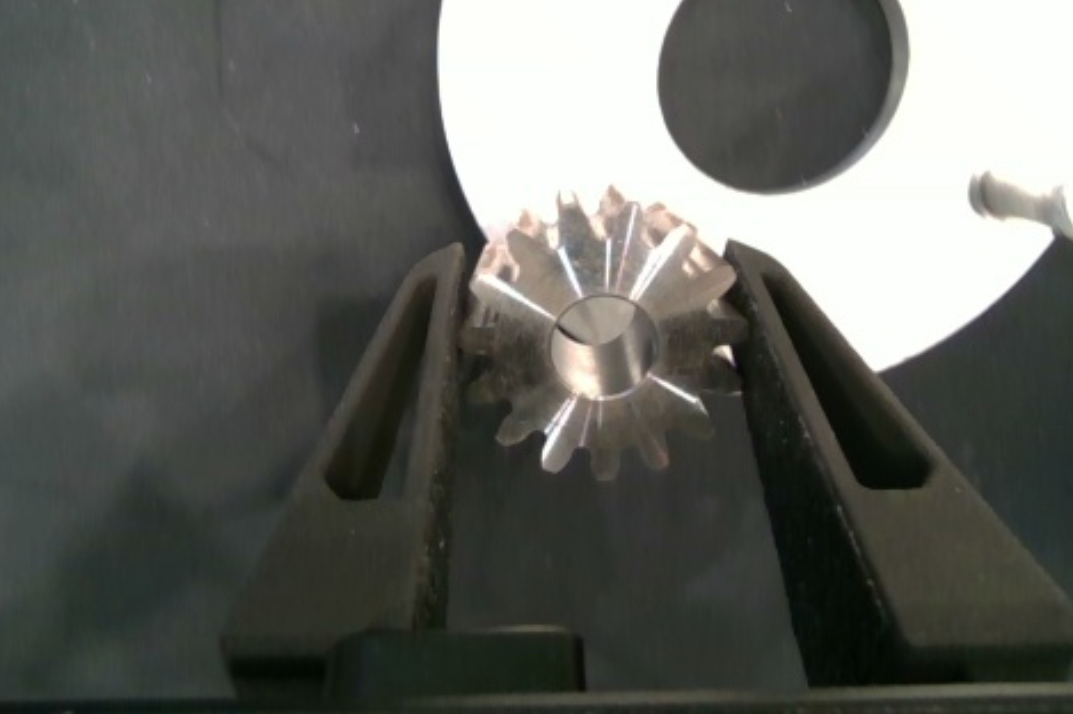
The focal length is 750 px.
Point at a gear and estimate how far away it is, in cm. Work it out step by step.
Pixel: (602, 321)
Edges: (482, 354), (732, 313)
Size in the image = sqrt((732 - 482)^2 + (354 - 313)^2) = 253 px
Actual size ≈ 3.6 cm
Distance = focal length * actual size / size in the image = 750 * 3.6 / 253 = 10.7 cm
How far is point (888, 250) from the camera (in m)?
0.155
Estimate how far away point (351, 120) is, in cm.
15.7
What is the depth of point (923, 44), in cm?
14.4
